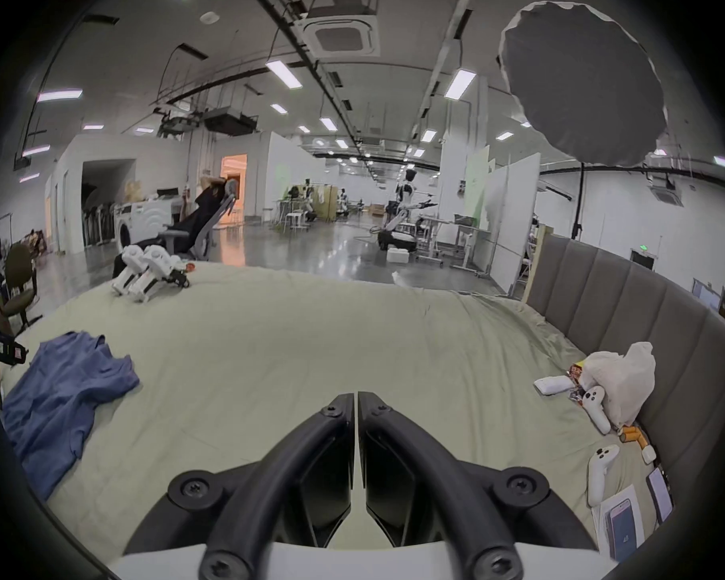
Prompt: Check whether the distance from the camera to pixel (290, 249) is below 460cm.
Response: Yes.

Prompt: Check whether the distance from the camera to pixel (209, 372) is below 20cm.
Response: No.

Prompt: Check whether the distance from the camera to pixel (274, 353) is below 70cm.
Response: Yes.

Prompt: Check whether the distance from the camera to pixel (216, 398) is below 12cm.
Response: No.

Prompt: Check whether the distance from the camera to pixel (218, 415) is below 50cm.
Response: Yes.

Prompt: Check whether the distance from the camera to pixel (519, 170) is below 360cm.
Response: Yes.

